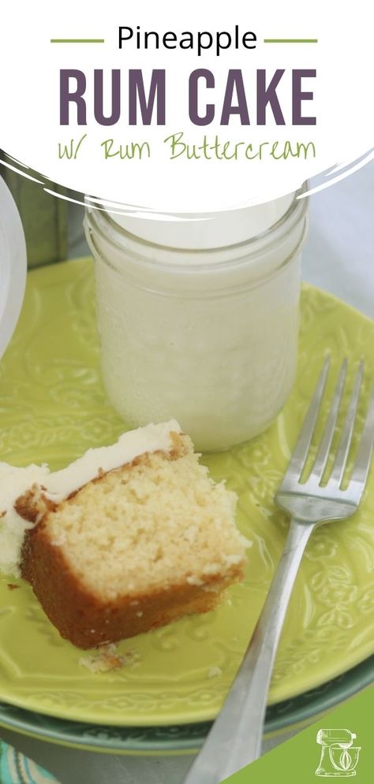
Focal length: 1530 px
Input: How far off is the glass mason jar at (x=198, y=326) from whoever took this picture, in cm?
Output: The camera is 50.1 cm from the glass mason jar at (x=198, y=326).
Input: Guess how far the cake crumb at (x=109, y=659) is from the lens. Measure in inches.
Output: Close to 18.4 in.
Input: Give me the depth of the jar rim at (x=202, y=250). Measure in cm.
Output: The jar rim at (x=202, y=250) sits about 48.5 cm away.
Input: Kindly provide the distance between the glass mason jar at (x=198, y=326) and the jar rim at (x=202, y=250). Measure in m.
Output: approx 0.028 m
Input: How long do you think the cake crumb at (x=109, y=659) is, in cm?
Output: Roughly 1.9 cm at its longest.
